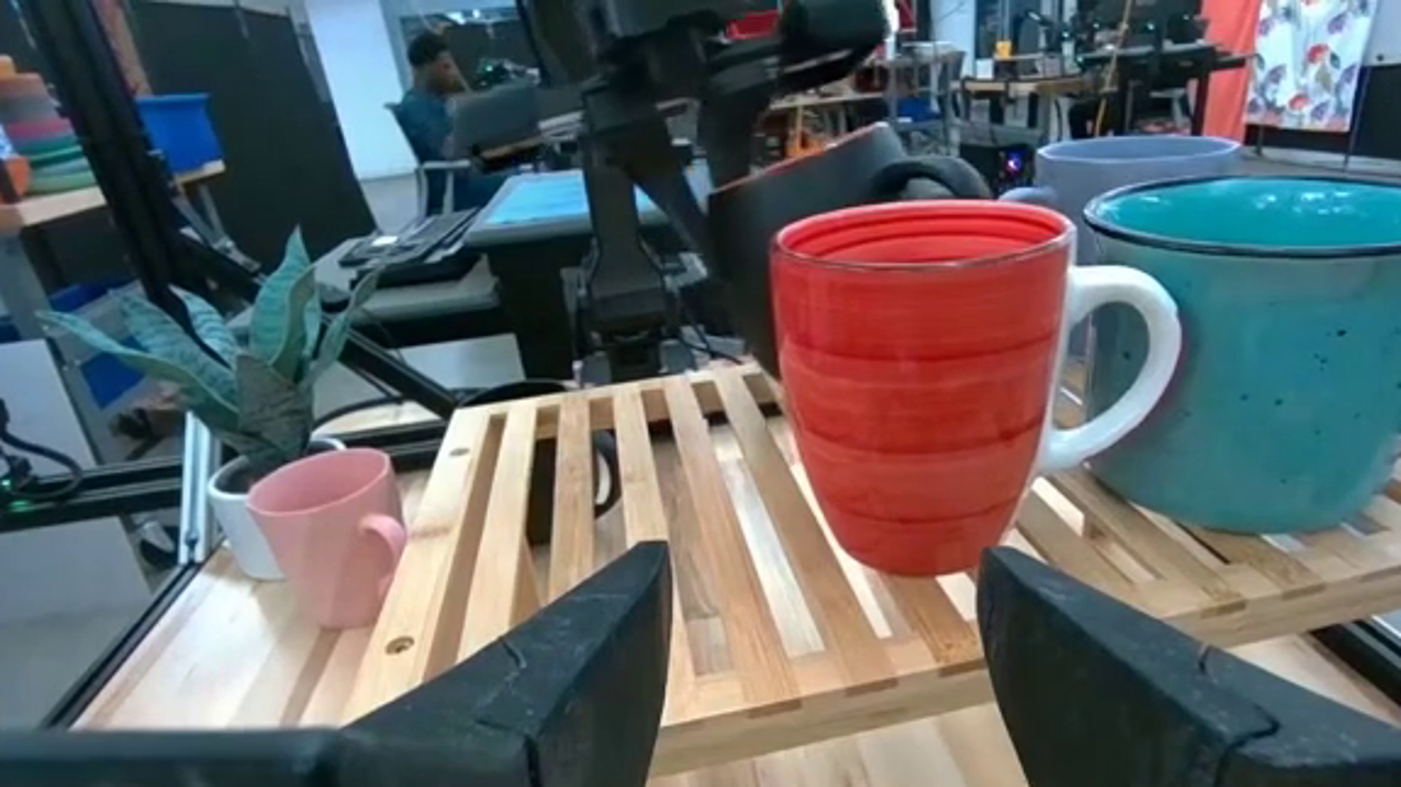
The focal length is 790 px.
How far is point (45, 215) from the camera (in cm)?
260.0
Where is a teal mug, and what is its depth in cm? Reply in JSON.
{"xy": [1295, 344], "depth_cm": 22.8}
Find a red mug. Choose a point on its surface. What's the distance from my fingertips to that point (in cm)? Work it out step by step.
Where the fingertips would meet: pixel (837, 581), depth ≈ 10.9 cm
Red mug: pixel (917, 378), depth ≈ 21.5 cm
Forward = object depth − fingertip depth = 21.5 − 10.9 = 10.6 cm
Right of the fingertips ≈ 3.2 cm
Down from the fingertips ≈ -3.7 cm
Total distance = √(forward² + right² + down²) = √(10.6² + 3.2² + (-3.7)²) = 11.7 cm
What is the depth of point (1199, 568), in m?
0.260
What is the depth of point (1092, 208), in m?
0.278
